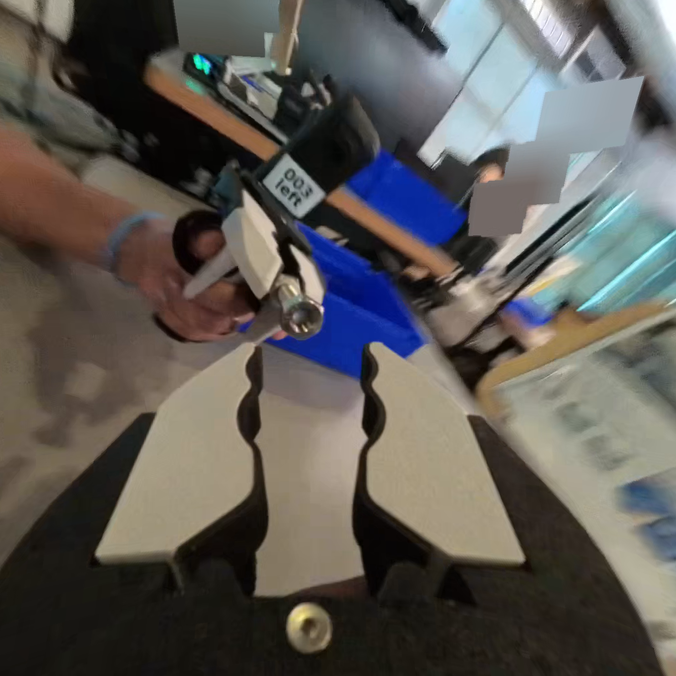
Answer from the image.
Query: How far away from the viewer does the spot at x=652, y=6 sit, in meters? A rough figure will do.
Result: Around 3.07 m.
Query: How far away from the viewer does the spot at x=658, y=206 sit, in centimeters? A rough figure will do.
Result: Around 533 cm.
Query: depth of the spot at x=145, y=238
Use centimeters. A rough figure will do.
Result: Around 29 cm.
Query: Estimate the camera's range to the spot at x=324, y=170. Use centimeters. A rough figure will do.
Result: Around 27 cm.
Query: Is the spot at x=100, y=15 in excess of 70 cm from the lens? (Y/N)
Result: Y.
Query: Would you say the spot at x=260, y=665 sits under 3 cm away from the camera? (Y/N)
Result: N.
